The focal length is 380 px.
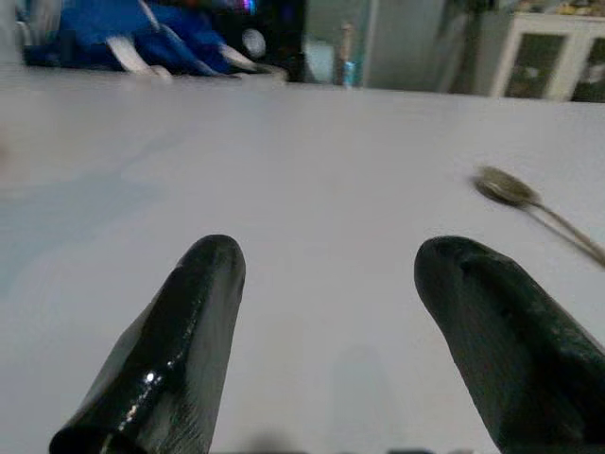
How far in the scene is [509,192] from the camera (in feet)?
1.06

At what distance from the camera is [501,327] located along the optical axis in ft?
0.23

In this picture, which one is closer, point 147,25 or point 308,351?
point 308,351

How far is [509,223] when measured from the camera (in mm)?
288

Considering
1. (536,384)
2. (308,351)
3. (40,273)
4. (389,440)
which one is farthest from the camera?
(40,273)

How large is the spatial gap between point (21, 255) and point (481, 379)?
0.767 feet

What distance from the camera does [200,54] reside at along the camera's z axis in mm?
824

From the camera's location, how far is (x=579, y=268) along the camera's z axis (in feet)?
0.79

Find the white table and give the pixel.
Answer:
(285, 170)

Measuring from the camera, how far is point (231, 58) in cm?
83.7

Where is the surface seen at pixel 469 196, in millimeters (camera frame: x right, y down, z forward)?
(142, -23, 327)

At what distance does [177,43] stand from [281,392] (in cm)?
81.9

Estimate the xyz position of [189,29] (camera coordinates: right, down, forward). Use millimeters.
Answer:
(-240, -409, 813)

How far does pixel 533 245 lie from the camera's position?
263 mm

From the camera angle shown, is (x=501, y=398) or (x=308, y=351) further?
(x=308, y=351)

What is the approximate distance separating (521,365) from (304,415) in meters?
0.09

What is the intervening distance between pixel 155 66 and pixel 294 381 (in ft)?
2.42

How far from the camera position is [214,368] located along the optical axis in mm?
76
